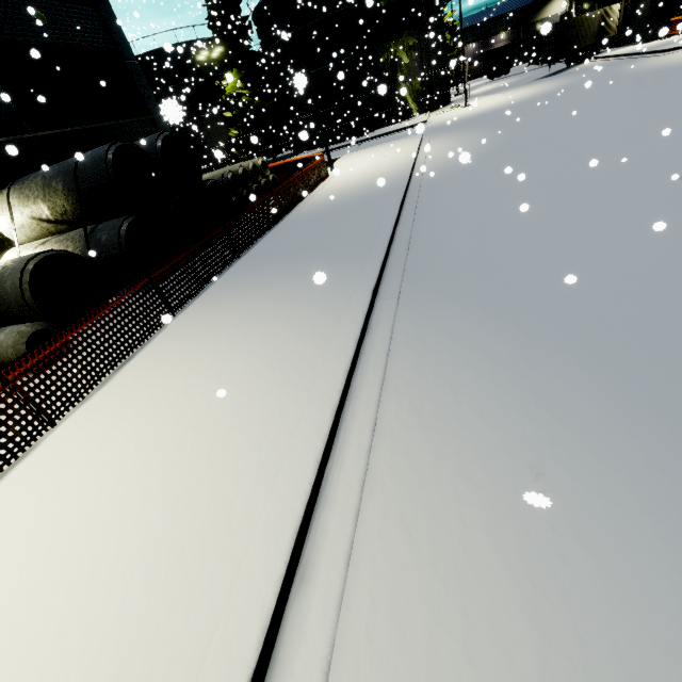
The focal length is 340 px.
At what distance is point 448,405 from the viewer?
12.2 ft

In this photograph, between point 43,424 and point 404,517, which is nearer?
point 404,517

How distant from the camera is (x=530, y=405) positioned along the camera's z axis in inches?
135

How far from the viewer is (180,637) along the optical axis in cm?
236

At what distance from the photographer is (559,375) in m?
3.63

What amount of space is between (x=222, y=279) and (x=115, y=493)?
5886 mm

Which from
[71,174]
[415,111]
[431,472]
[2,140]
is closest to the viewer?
[431,472]

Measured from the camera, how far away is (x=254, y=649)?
2.18m

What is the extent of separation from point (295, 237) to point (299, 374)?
6.48 meters

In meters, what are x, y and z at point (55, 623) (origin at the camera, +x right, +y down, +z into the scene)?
(-2.24, 2.22, 2.68)

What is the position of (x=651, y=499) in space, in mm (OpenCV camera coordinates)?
(2281, 1162, 2504)

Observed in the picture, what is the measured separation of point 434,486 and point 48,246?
42.7ft

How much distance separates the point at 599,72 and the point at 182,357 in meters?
33.6

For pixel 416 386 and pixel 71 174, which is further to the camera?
pixel 71 174

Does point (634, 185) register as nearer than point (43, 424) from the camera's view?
No

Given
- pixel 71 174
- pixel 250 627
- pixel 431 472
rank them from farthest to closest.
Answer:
pixel 71 174 > pixel 431 472 > pixel 250 627

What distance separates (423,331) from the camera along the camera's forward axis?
492cm

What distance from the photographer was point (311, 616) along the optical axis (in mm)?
2428

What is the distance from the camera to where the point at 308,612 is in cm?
245

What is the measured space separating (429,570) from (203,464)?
2431 mm

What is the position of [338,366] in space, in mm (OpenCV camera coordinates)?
(-34, 316, 4309)

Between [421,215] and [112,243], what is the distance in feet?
28.1

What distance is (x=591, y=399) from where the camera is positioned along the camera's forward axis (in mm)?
3299
